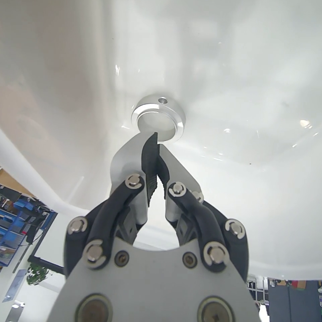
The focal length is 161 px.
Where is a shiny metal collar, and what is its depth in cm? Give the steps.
Pixel: (159, 117)
Edges: (136, 104), (183, 128)
Span in pixels = √((183 − 136)² + (128 − 104)²) = 53 px
Physical span ≈ 4.6 cm
Distance from the camera = focal length × physical span ÷ span in pixels = 161 × 4.6 ÷ 53 = 14.0 cm
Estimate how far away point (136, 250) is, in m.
0.062
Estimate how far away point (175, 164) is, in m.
0.111
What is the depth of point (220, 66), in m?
0.108
